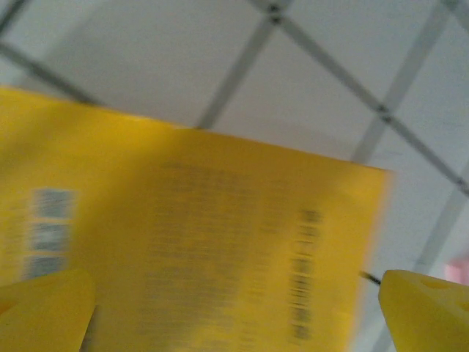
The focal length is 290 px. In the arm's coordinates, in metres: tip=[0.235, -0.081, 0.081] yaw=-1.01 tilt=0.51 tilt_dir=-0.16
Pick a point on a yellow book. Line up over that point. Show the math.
Yellow book: pixel (198, 241)
Where the gripper would land: (197, 235)
Gap right in the image ≈ 0.001 m
Gap up in the image ≈ -0.003 m
Image right, in the arm's axes = (cos(yaw), sin(yaw)) = (cos(-1.01), sin(-1.01)) = (0.532, -0.847)
Image up, in the arm's axes = (-sin(yaw), cos(yaw)) = (0.847, 0.532)
Move = gap right × image right + gap up × image up = 0.001 × (0.532, -0.847) + (-0.003) × (0.847, 0.532) = (-0.002, -0.002) m
New position = tip + move = (0.235, -0.081) + (-0.002, -0.002) = (0.233, -0.083) m
Distance to move = √((-0.002)² + (-0.002)²) = 0.003 m
Lined up before the move (within 0.02 m)? 0.003 < 0.02, so yes
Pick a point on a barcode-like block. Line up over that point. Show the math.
Barcode-like block: pixel (51, 232)
Where the gripper would land: (197, 235)
Gap right in the image ≈ -0.066 m
Gap up in the image ≈ 0.008 m
Image right, in the arm's axes = (cos(yaw), sin(yaw)) = (cos(-1.01), sin(-1.01)) = (0.532, -0.847)
Image up, in the arm's axes = (-sin(yaw), cos(yaw)) = (0.847, 0.532)
Move = gap right × image right + gap up × image up = -0.066 × (0.532, -0.847) + 0.008 × (0.847, 0.532) = (-0.028, 0.060) m
New position = tip + move = (0.235, -0.081) + (-0.028, 0.060) = (0.207, -0.021) m
Distance to move = √((-0.028)² + 0.060²) = 0.066 m
Lined up before the move (within 0.02 m)? 0.066 ≥ 0.02, so no
